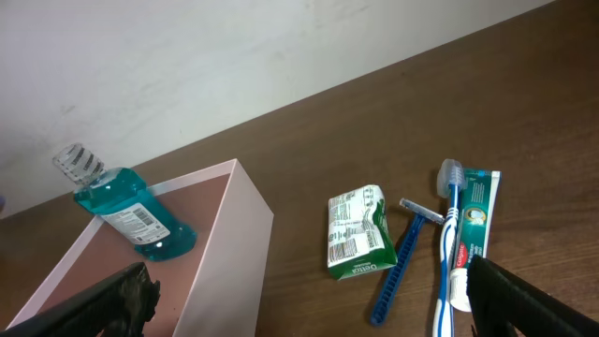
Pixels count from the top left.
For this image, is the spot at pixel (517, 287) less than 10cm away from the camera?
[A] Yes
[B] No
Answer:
[A]
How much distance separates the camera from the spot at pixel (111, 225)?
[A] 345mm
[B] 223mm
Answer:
[A]
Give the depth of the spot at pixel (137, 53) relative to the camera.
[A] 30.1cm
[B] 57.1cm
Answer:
[B]
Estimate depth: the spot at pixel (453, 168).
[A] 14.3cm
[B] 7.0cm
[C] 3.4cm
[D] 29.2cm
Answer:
[D]
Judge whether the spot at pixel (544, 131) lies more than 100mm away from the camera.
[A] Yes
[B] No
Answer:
[A]
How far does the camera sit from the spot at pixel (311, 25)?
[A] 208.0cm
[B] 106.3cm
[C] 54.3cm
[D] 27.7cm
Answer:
[C]
